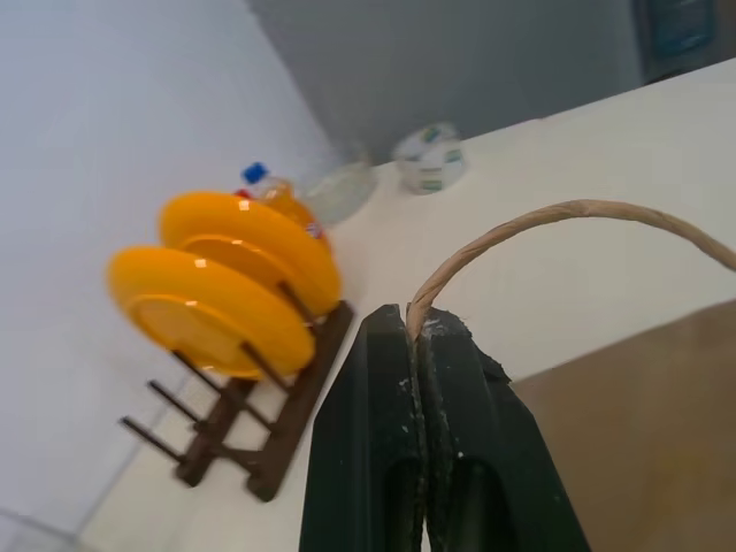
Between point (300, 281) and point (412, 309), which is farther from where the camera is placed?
point (300, 281)

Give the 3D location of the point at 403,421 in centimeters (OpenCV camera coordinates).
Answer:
(0.5, 2.0, 6.2)

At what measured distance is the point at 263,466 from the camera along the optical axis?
0.36 m

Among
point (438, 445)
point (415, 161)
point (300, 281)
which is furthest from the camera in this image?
point (415, 161)

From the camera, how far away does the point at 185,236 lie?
39.6 cm

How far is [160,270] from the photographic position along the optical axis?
332 millimetres

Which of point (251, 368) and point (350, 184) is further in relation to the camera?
point (350, 184)

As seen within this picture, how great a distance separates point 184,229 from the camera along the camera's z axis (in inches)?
15.47

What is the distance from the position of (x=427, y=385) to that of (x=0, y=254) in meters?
0.50

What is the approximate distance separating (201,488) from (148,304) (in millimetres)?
179

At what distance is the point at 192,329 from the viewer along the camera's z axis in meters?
0.38

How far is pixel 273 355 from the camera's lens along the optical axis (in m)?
0.39

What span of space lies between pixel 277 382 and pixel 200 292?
0.11m

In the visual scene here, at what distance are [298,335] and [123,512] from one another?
0.26 meters

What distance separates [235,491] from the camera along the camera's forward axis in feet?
1.27

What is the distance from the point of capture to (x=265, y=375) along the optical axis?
0.43m

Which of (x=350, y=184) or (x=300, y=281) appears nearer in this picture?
(x=300, y=281)

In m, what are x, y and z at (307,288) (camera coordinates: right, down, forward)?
(-0.056, 0.009, 0.421)

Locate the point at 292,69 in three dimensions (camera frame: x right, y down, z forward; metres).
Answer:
(-0.130, -0.359, 0.777)

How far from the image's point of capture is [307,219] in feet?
1.84

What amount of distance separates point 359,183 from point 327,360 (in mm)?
324

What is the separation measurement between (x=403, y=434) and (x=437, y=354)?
0.02 meters

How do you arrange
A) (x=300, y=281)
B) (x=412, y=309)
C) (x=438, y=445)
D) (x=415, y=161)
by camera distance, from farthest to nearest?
(x=415, y=161) > (x=300, y=281) > (x=412, y=309) > (x=438, y=445)
